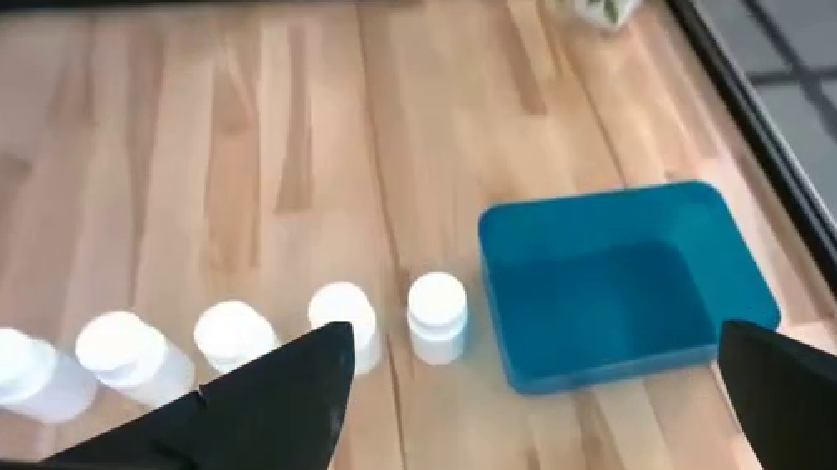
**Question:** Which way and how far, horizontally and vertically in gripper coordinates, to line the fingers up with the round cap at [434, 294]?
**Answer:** Left 5.3 cm; down 8.6 cm

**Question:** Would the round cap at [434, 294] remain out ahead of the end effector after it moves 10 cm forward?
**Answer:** Yes

